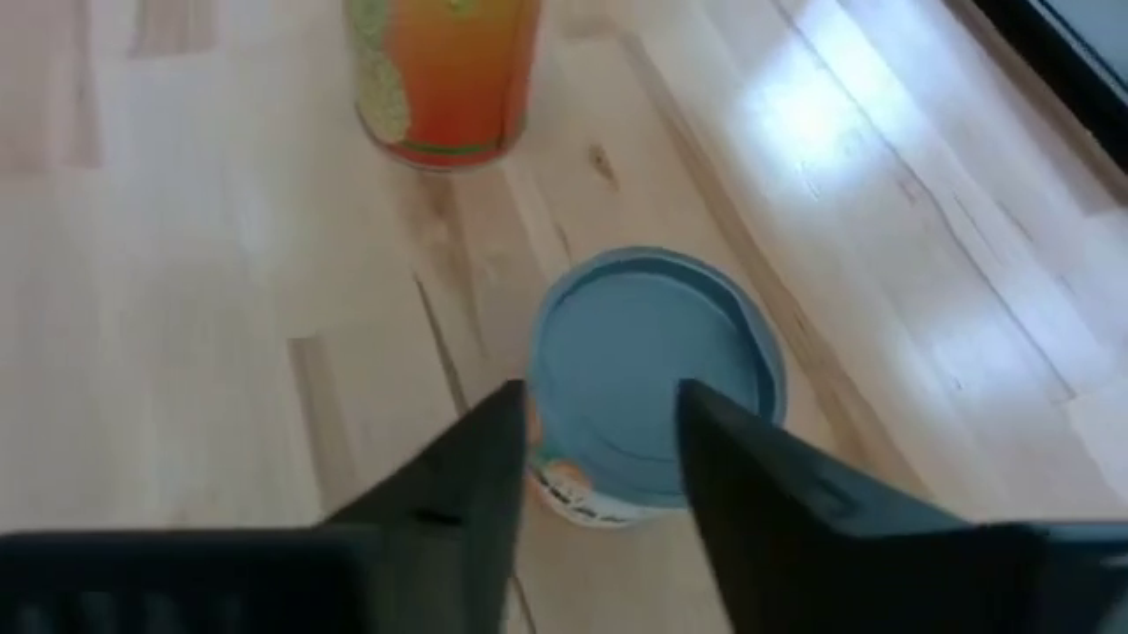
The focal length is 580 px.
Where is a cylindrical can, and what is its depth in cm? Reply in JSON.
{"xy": [441, 50], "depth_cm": 16.8}
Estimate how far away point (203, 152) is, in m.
0.205
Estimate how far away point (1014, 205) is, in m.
0.271
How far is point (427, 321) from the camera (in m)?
0.192
